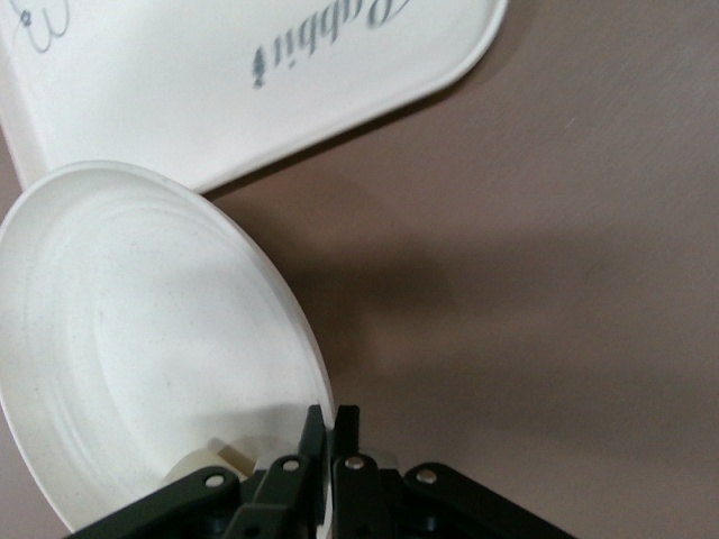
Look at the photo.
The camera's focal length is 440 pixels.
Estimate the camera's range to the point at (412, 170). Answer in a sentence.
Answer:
The photo places the point at (412, 170) at a depth of 178 mm.
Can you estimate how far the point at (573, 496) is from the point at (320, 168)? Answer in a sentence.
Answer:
The straight-line distance between the point at (320, 168) and the point at (573, 496) is 173 mm.
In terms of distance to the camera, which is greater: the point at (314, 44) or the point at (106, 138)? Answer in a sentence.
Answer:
Of the pair the point at (314, 44) and the point at (106, 138), the one farther out is the point at (106, 138).
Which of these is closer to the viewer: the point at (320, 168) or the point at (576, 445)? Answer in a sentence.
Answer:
Comparing the point at (320, 168) and the point at (576, 445), the smaller distance from the camera belongs to the point at (576, 445).
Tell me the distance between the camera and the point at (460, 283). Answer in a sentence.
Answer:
The depth of the point at (460, 283) is 178 mm.
